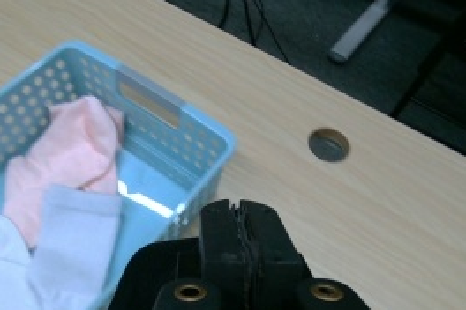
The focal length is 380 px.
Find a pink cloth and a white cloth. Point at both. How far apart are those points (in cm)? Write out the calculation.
Pink cloth: at (69, 159), depth ≈ 40.4 cm
White cloth: at (9, 298), depth ≈ 33.3 cm
Difference across the image ≈ 13.4 cm
Depth difference = 40.4 − 33.3 = 7.1 cm
Straight-line distance = √(difference across the image² + depth difference²) = √(13.4² + 7.1²) = 15.2 cm
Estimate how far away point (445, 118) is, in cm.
124.3
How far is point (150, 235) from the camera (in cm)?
37.8
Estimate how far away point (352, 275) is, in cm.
37.2
